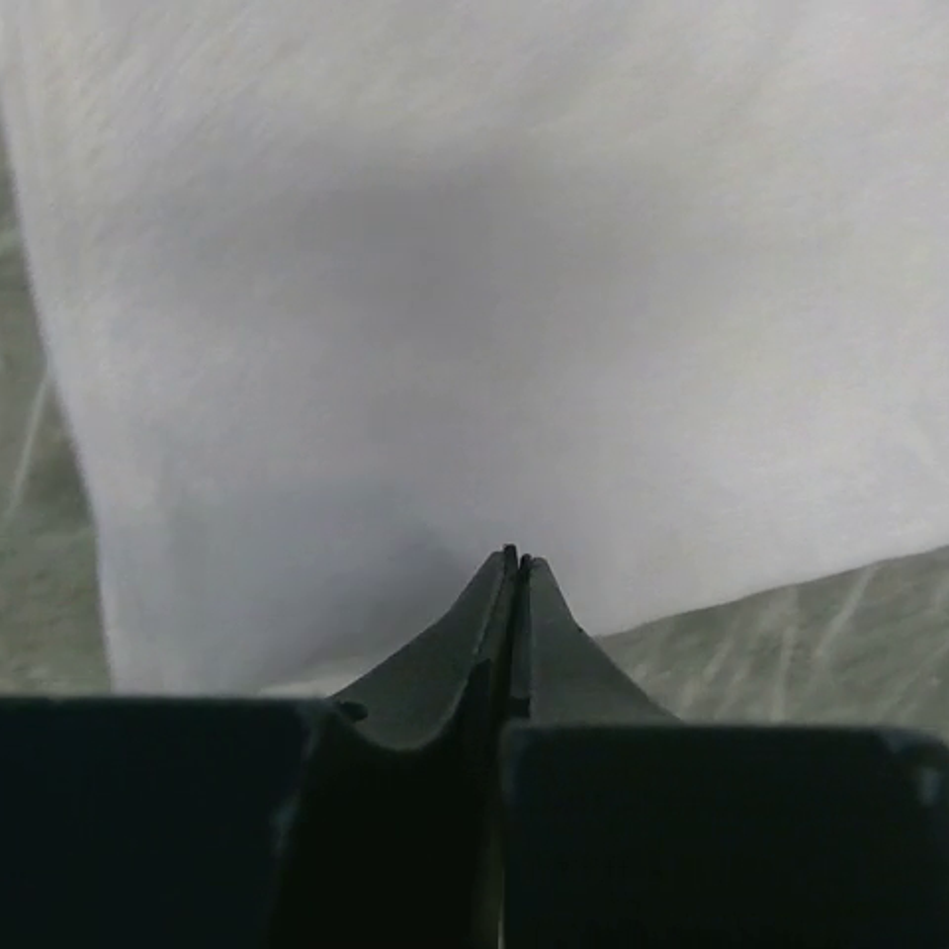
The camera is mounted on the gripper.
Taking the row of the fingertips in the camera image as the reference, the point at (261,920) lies below it.
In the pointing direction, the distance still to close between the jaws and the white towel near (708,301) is 8.3 cm.
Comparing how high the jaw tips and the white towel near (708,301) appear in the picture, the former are lower.
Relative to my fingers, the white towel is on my right.
